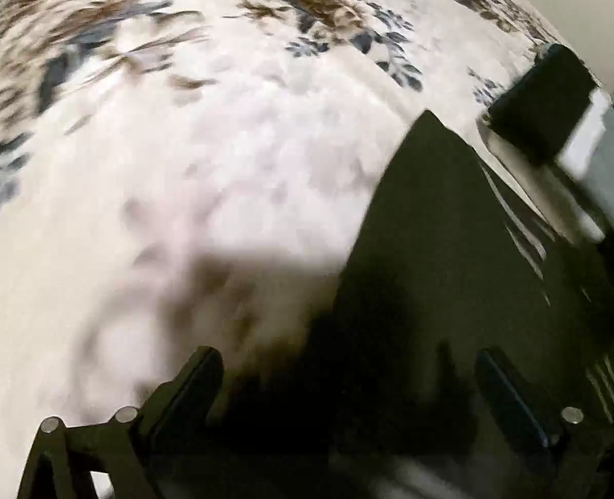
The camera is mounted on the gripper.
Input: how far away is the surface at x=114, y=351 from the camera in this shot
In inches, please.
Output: around 5 inches
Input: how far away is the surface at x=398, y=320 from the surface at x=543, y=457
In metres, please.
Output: around 0.12 metres
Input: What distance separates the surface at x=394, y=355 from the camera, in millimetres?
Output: around 157 millimetres
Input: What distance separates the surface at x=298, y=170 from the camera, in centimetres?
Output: around 18 centimetres
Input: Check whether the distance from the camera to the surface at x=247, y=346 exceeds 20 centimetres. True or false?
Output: false
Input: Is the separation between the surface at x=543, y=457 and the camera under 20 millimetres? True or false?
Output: false
